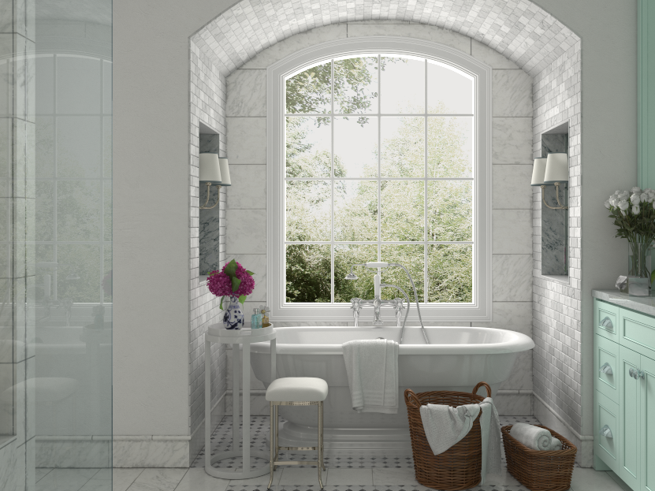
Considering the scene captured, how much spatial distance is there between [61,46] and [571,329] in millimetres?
3515

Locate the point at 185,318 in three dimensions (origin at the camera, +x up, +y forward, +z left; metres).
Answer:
(-0.47, 4.52, 0.90)

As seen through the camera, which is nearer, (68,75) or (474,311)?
(68,75)

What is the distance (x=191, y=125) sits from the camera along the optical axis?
4.51 metres

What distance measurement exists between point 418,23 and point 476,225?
1702mm

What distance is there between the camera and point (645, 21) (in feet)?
14.0

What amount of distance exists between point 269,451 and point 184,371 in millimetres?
855

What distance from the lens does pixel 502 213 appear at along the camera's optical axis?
561cm

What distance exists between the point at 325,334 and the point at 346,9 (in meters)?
2.50

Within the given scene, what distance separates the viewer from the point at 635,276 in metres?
4.12

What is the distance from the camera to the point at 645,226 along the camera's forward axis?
13.6 feet

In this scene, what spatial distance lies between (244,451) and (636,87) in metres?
3.36

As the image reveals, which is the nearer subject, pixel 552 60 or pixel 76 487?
pixel 76 487

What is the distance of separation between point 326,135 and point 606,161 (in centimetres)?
670

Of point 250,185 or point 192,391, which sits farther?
point 250,185

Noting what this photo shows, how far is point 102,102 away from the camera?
124 inches

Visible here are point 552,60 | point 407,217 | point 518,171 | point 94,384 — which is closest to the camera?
point 94,384

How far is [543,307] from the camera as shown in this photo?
17.4 feet

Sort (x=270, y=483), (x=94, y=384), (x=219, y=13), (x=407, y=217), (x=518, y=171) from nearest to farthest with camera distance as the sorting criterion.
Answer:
(x=94, y=384) → (x=270, y=483) → (x=219, y=13) → (x=518, y=171) → (x=407, y=217)

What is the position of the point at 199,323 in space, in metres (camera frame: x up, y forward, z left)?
(-0.53, 4.78, 0.86)

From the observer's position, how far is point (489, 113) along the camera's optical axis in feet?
18.3

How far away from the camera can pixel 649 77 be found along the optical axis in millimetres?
4287

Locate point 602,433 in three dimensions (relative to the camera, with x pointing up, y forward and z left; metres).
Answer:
(-1.12, 4.15, -1.65)
